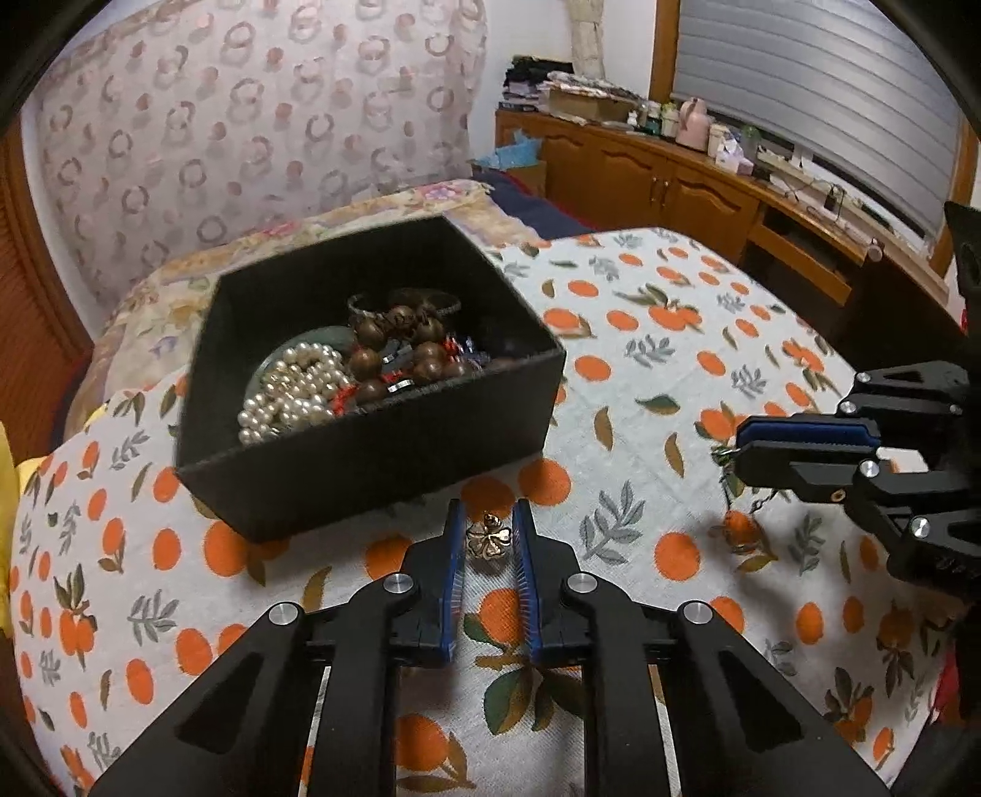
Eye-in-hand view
Tell me the width of the small metal trinket at column 488, row 537 in the real world. 1.5 cm.
Estimate depth: the orange-print cloth at column 690, row 363. 20.0 cm.
